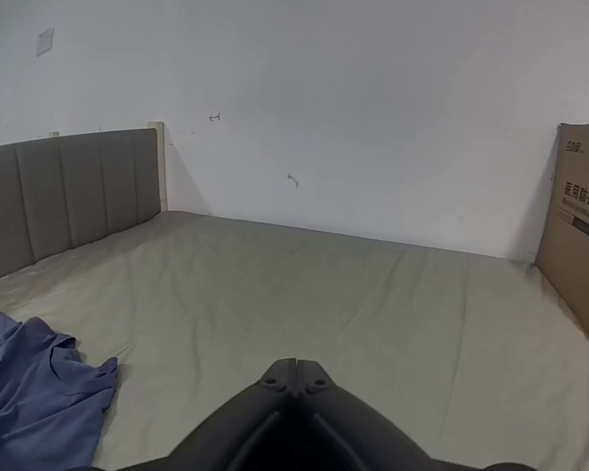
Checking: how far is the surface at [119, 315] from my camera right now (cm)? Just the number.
54.3
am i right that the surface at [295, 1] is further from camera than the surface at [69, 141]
yes
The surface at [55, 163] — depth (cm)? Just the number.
74.1
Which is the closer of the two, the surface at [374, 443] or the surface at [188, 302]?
surface at [374, 443]
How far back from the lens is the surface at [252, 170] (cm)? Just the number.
115.5
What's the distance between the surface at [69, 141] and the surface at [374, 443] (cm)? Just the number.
107.3
